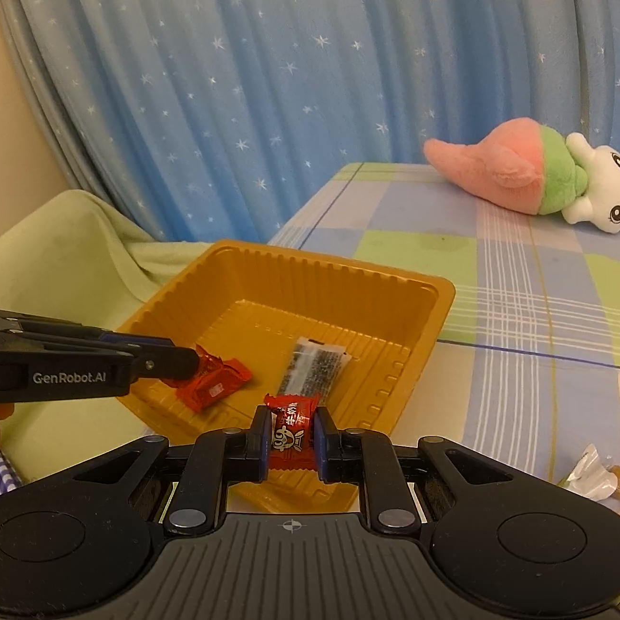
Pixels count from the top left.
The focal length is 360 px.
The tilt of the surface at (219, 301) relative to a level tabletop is 73 deg.
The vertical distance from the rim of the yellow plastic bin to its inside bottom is 65 mm.
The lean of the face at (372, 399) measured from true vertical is 87 deg.
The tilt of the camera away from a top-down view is 49 deg.
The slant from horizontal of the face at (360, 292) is 73 deg.
